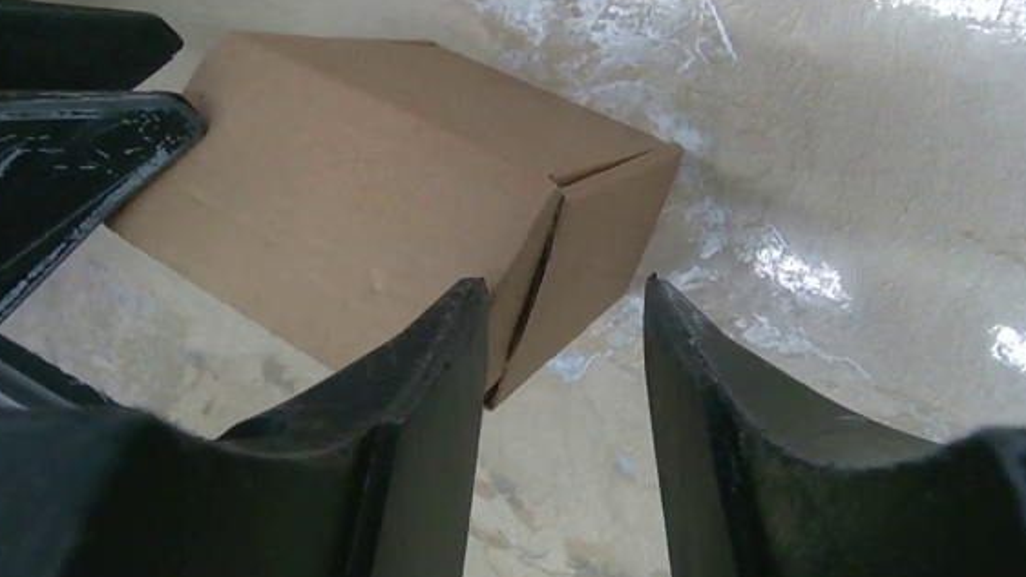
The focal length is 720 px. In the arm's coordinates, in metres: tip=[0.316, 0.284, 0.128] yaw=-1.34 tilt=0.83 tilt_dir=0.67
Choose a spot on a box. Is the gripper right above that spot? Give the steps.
Box: pixel (364, 176)
Where the gripper would land: (706, 215)
Error right in the picture ≈ -0.054 m
Error up in the picture ≈ 0.022 m
Picture right, in the arm's axes = (cos(yaw), sin(yaw)) = (cos(-1.34), sin(-1.34)) = (0.229, -0.973)
Picture up, in the arm's axes = (-sin(yaw), cos(yaw)) = (0.973, 0.229)
Move = error right · picture right + error up · picture up = -0.054 · (0.229, -0.973) + 0.022 · (0.973, 0.229) = (0.009, 0.058) m
Target = tip + move = (0.316, 0.284) + (0.009, 0.058) = (0.325, 0.342) m
Distance to move = √(0.009² + 0.058²) = 0.059 m
Lined up (within 0.02 m)? 0.059 ≥ 0.02, so no
